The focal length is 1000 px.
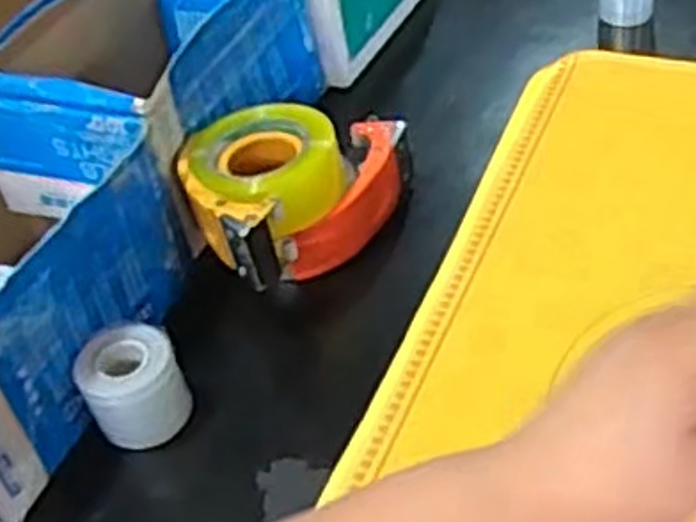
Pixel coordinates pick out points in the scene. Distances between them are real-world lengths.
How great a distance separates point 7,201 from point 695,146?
0.57 m

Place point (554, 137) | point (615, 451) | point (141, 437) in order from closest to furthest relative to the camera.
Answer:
point (615, 451)
point (141, 437)
point (554, 137)

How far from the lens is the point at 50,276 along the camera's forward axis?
2.273ft

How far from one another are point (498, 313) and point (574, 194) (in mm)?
139

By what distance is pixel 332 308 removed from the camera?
83.8cm

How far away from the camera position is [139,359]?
72.4 cm

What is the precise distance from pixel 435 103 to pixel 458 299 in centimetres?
39.5

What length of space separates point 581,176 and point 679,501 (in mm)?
496

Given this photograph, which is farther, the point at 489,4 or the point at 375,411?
the point at 489,4

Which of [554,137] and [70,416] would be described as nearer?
[70,416]

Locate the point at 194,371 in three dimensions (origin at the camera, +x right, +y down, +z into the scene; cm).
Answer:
(-11.8, 8.7, 79.2)

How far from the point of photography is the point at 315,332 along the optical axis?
816 millimetres

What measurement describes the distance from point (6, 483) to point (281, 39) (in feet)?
1.56

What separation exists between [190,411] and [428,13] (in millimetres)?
605

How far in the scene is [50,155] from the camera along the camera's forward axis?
82.2 centimetres

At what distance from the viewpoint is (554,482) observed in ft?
1.09

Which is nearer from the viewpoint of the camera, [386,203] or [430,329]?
[430,329]

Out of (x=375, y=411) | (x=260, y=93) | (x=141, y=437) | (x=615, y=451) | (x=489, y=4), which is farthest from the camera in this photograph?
(x=489, y=4)

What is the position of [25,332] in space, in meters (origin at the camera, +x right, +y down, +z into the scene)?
(-0.206, 0.048, 0.677)

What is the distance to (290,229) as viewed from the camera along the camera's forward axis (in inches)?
32.08

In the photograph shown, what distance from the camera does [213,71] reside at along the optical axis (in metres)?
0.88

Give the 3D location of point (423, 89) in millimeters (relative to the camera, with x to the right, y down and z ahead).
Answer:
(84, -184, 1094)

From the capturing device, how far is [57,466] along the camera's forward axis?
28.73 inches
